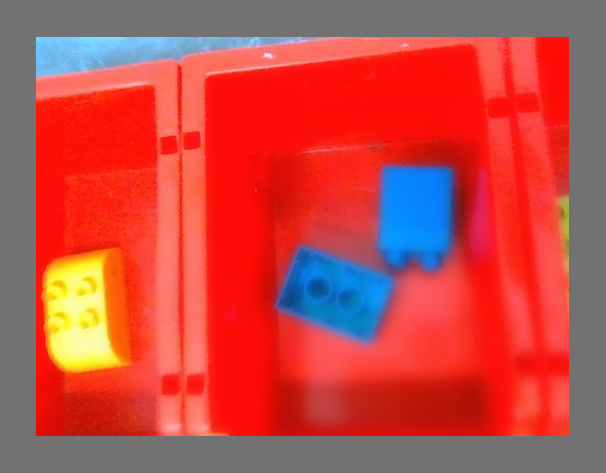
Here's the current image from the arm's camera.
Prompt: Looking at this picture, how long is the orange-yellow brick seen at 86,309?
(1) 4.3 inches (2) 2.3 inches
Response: 2

